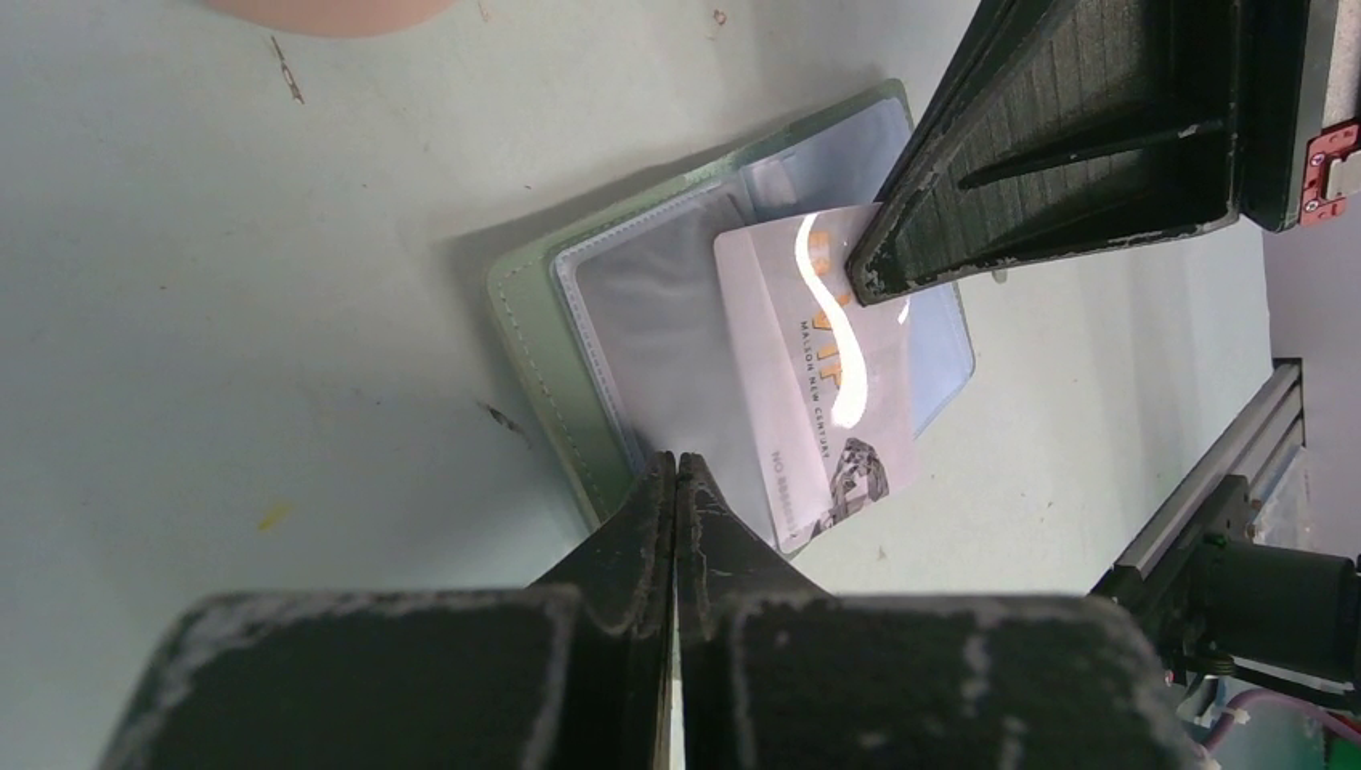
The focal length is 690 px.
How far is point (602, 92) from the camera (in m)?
0.152
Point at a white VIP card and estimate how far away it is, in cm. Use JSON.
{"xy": [819, 345], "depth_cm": 17.9}
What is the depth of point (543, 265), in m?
0.142
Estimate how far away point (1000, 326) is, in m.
0.264
